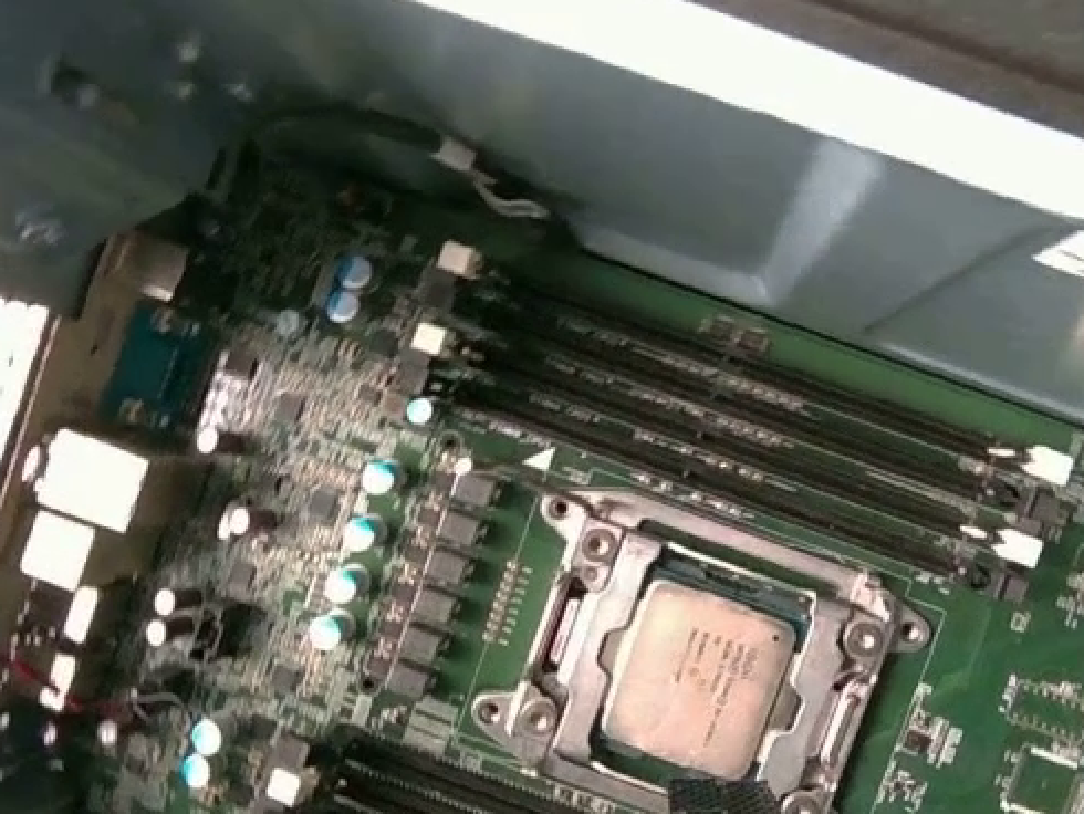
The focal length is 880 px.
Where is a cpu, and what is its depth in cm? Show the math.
Location: (709, 671)
Opposite edges: (666, 759), (726, 600)
Apparent size = sqrt((726 - 666)^2 + (759 - 600)^2) = 170 px
True size ≈ 4.2 cm
Distance from the camera = focal length * true size / apparent size = 880 * 4.2 / 170 = 21.7 cm
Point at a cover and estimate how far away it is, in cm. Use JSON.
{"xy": [582, 624], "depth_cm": 21.7}
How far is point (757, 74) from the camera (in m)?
0.073
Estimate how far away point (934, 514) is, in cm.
21.8
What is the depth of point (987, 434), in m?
0.218
